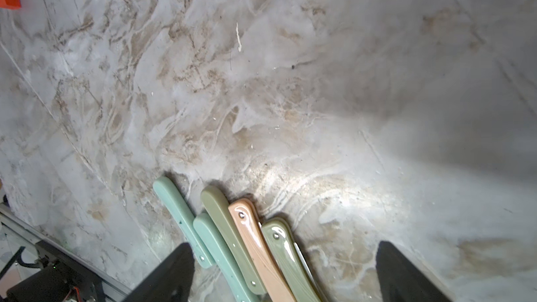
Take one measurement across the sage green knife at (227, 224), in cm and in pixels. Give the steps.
Real size ≈ 10.1 cm
Edge pixels: (206, 187), (265, 293)
Size in pixels = √((265 − 206)² + (293 − 187)²) = 121 px
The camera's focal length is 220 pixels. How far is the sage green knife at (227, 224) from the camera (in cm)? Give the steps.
Distance from the camera = focal length × real size / size in pixels = 220 × 10.1 / 121 = 18.4 cm
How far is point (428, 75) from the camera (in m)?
0.119
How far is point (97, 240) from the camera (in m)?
0.326
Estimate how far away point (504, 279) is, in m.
0.123
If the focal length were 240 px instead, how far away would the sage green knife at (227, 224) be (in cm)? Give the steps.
Distance from the camera = focal length × real size / size in pixels = 240 × 10.1 / 121 = 20.0 cm
